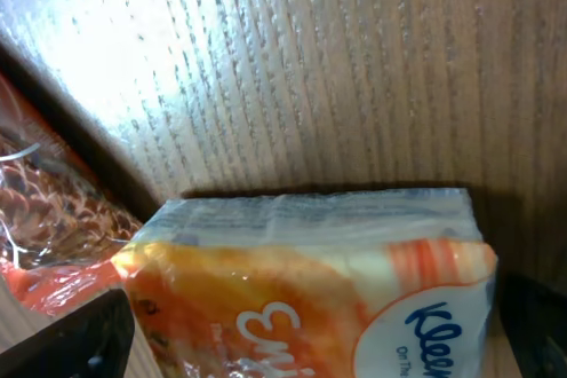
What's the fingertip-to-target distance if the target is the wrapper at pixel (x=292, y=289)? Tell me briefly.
The gap from the gripper tips to the wrapper at pixel (x=292, y=289) is around 1.2 in.
